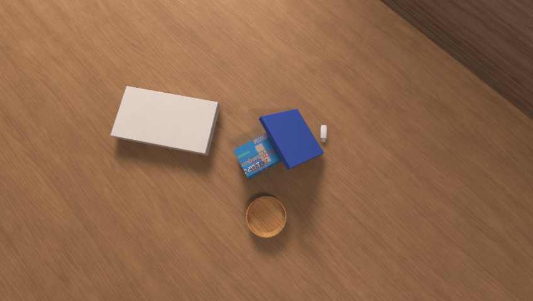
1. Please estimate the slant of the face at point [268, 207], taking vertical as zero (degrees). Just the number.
90
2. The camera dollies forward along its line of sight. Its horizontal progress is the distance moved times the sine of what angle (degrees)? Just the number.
12
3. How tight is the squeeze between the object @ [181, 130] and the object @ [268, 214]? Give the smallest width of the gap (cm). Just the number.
12
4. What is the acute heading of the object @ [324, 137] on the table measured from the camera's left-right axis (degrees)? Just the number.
86
